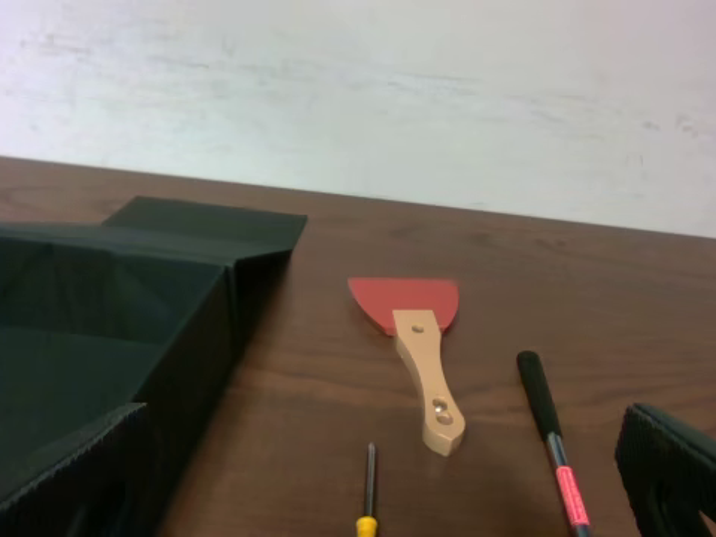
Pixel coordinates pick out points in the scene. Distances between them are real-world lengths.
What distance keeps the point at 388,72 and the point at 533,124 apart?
0.173 meters

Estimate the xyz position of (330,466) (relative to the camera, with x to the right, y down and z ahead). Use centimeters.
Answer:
(-1.5, 11.4, 28.1)

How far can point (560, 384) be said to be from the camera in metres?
0.349

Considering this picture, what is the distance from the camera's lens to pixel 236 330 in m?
0.341

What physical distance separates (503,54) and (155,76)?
0.386 meters

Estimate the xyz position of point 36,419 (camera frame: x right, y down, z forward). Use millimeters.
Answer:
(-189, 89, 294)

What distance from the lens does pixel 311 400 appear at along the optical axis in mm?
323

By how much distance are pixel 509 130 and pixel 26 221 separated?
0.518m

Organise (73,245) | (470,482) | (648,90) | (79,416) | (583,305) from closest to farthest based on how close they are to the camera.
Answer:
(470,482), (79,416), (73,245), (583,305), (648,90)

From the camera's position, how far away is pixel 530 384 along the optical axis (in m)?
0.341

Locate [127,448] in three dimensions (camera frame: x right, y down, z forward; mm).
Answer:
(-40, 32, 87)

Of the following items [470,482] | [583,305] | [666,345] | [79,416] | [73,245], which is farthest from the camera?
[583,305]

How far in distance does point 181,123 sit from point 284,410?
408mm

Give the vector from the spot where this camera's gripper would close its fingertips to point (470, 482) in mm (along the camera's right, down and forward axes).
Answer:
(60, 89, 181)

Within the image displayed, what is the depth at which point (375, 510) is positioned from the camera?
25.9 cm

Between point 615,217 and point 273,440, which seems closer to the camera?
point 273,440

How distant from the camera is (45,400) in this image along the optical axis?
1.005 feet

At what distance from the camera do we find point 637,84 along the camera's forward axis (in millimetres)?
501

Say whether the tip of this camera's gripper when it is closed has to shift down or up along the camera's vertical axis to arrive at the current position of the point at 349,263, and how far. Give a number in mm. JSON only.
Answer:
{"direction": "up", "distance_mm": 40}

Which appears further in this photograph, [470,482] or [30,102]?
[30,102]

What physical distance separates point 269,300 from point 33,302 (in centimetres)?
16.5

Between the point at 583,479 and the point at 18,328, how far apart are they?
396mm

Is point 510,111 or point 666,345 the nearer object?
point 666,345

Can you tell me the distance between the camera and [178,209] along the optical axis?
1.763 ft

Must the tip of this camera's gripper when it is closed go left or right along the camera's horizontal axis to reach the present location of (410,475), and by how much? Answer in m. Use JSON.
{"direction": "right", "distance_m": 0.026}

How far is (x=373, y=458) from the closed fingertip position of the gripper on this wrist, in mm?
206

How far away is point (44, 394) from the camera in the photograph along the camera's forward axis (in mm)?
311
